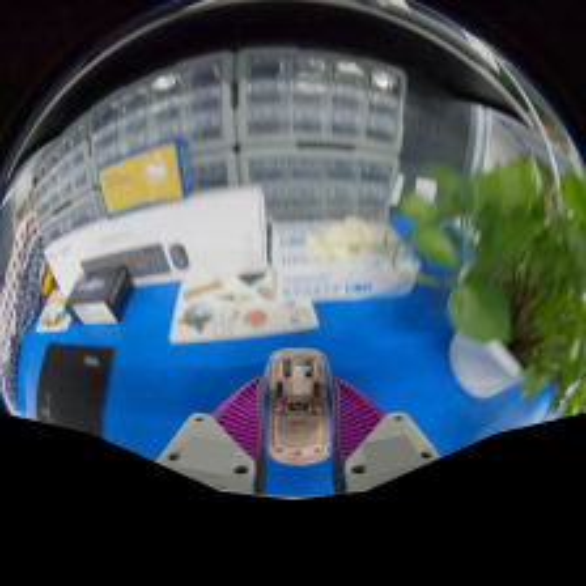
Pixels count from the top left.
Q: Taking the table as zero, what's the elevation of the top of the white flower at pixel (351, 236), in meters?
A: The top of the white flower at pixel (351, 236) is 0.100 m above the table.
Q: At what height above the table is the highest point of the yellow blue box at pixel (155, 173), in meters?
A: Measured up from the table, the highest point of the yellow blue box at pixel (155, 173) is at 0.229 m.
